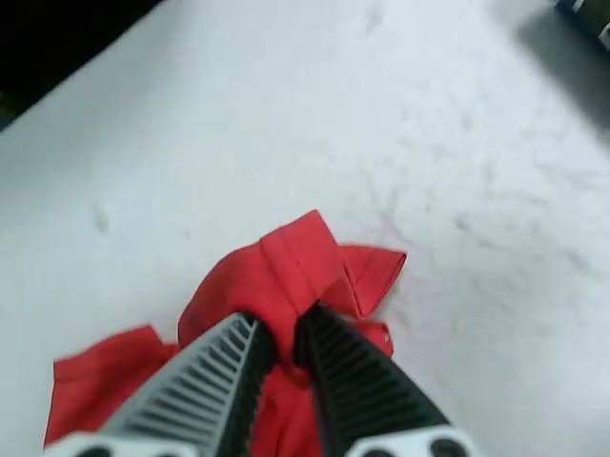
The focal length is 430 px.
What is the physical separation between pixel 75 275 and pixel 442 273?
29.1 centimetres

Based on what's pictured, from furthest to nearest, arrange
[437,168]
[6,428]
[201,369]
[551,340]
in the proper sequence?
[6,428] > [437,168] > [551,340] > [201,369]

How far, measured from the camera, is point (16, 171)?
39.8cm

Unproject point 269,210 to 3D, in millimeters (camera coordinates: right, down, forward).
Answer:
(-28, -13, 328)

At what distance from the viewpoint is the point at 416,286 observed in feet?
0.96

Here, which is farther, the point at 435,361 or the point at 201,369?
the point at 435,361

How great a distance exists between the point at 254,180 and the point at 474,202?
0.16m

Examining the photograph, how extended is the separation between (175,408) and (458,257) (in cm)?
24.1

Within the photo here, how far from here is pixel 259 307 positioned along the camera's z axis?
0.398 feet

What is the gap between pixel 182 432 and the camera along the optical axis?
79 mm

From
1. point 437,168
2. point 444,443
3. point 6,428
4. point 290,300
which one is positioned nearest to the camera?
point 444,443

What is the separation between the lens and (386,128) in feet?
1.04

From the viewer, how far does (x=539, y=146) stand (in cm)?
29.0

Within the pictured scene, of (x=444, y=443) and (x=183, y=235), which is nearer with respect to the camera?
(x=444, y=443)

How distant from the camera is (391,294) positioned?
29.4 centimetres

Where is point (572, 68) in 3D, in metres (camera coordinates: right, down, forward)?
(0.182, -0.109, 0.294)

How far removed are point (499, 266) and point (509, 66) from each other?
142 mm

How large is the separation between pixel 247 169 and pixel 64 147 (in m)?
0.18

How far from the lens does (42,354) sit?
35.1 cm

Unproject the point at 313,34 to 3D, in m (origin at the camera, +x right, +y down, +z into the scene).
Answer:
(0.006, -0.156, 0.348)

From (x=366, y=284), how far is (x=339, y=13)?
21.9cm

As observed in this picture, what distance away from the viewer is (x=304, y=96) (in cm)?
34.0
